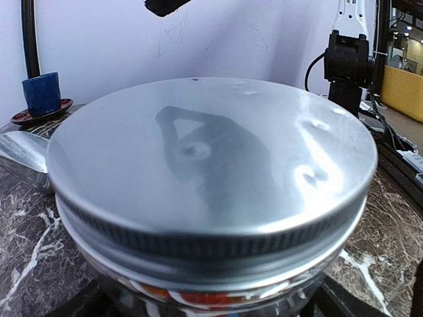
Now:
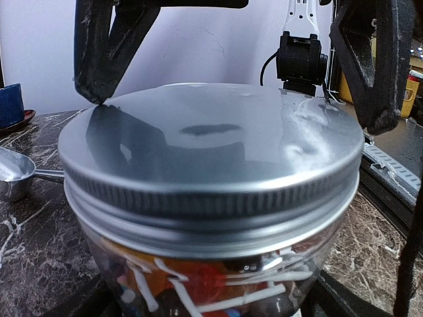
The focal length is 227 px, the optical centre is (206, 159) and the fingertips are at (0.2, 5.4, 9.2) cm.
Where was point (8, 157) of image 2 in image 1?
[43, 146]
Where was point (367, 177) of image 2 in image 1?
[413, 187]
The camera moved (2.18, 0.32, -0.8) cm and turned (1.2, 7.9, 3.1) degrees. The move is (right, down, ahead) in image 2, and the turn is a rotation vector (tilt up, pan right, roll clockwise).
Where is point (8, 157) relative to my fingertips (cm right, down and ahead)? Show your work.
Match in image 1: (43, 146)
Lens distortion: too large to triangulate
Estimated depth: about 17.8 cm
Right of the camera: about -21.1 cm
Down from the camera: about -0.2 cm
From the fingertips = (right, down, depth) - fingertips = (-21.1, -0.2, 17.8) - (0.2, 5.4, 9.2) = (-21.3, -5.6, 8.6) cm
Would closing now pinch that exact spot? no
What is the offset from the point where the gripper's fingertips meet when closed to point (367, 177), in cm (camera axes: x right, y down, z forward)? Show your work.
Match in image 1: (413, 187)
Lens distortion: too large to triangulate
Estimated depth: about 22.3 cm
Right of the camera: about 19.3 cm
Down from the camera: about 2.1 cm
From the fingertips = (right, down, depth) - fingertips = (19.3, 2.1, 22.3) - (0.2, 5.4, 9.2) = (19.1, -3.3, 13.1) cm
Would closing now pinch that exact spot? no
